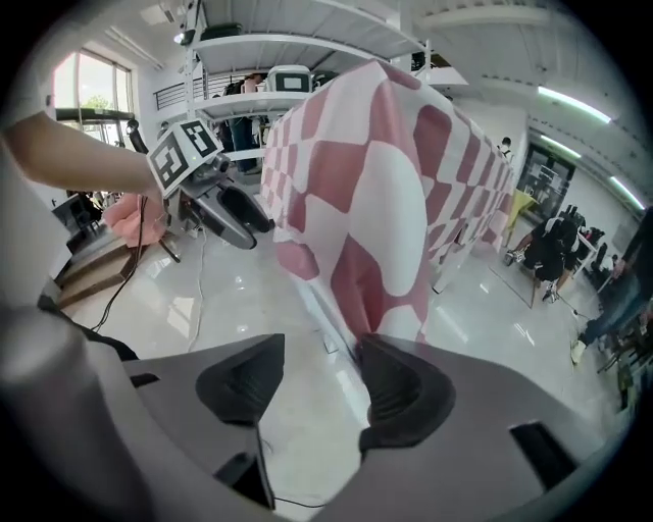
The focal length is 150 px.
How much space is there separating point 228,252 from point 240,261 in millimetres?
185

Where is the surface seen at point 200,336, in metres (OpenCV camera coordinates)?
(-0.616, 0.394, 0.593)

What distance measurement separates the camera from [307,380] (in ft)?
1.673

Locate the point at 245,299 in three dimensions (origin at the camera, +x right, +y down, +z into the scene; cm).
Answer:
(-43.8, 23.0, 78.3)

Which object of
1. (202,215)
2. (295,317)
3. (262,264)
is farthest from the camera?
(262,264)

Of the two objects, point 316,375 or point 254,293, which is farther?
point 254,293

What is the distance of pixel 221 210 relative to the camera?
0.597 feet

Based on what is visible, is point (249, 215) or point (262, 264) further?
point (262, 264)

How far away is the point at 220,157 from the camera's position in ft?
0.577

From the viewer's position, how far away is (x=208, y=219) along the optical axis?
174 millimetres

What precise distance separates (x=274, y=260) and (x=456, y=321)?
3.882 feet

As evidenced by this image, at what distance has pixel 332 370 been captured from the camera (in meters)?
0.542

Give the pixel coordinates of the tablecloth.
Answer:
(378,172)

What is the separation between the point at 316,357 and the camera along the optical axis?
58.3 centimetres

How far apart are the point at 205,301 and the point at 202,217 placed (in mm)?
837

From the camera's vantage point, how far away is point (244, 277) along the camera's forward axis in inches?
35.21

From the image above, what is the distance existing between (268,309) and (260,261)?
1.263ft

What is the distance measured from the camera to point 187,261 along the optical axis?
989 millimetres
